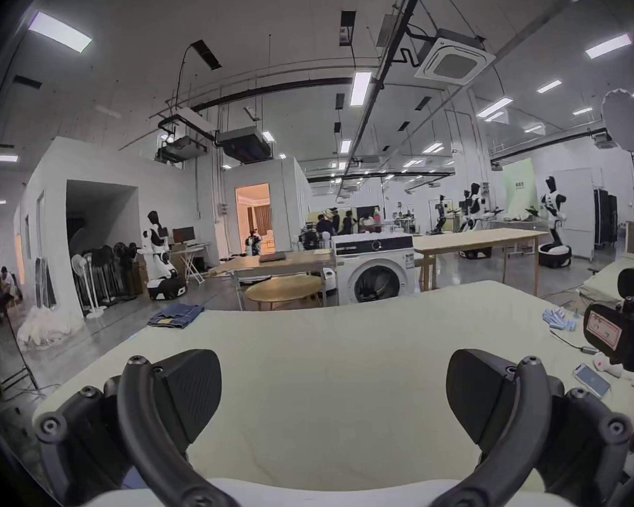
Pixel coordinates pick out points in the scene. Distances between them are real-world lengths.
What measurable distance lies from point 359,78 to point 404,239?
3.139 metres

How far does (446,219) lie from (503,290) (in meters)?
5.939

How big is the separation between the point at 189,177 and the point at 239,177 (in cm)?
156.3

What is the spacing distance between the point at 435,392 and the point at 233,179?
6.923 m

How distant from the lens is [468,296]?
2.879 feet

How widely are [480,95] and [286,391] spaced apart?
29.143ft

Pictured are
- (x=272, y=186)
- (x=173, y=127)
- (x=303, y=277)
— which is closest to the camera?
(x=303, y=277)

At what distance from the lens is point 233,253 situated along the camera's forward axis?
20.911 feet

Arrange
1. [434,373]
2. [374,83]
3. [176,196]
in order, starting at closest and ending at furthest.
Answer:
[434,373] → [374,83] → [176,196]

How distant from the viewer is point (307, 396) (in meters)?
0.457

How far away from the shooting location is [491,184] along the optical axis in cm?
480.1

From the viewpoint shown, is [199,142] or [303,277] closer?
[303,277]

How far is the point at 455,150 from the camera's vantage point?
5334 millimetres

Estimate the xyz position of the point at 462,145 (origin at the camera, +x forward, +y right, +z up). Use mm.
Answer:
(4913, 4414, 3320)

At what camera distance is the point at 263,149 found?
5.389 m

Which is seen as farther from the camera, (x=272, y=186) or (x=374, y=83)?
(x=272, y=186)

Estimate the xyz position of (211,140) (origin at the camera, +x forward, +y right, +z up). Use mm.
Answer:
(4814, -2914, 3046)

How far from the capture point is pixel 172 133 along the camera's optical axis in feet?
12.908

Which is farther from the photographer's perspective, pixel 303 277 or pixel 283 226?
pixel 283 226

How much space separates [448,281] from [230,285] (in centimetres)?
379.5

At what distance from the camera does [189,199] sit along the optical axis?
17.728 feet

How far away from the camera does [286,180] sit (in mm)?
6150

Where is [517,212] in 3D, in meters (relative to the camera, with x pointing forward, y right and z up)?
(3.301, 4.505, 0.920)
